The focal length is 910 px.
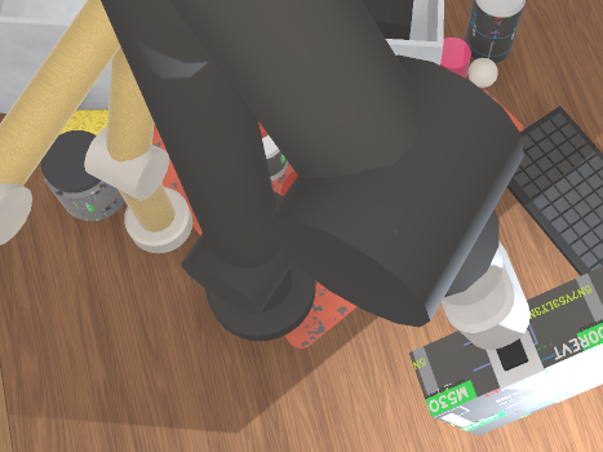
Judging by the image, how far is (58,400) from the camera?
109.7cm

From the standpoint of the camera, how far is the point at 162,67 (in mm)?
570

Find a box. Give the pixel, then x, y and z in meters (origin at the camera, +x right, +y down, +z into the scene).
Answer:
[390, 14], at (0.119, -0.284, 1.210)

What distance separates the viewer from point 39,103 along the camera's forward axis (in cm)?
81.9

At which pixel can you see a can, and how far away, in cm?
(495,17), 111.9 cm

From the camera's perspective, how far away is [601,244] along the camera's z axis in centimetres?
110.6

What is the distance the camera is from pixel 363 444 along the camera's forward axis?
1.056m

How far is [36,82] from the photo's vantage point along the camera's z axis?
82.3cm

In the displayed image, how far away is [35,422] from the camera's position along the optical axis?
1090 mm

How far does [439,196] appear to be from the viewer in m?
0.439

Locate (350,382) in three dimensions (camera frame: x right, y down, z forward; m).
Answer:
(0.059, 0.185, 1.082)

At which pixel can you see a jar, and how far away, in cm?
(75, 182), 108.6 cm
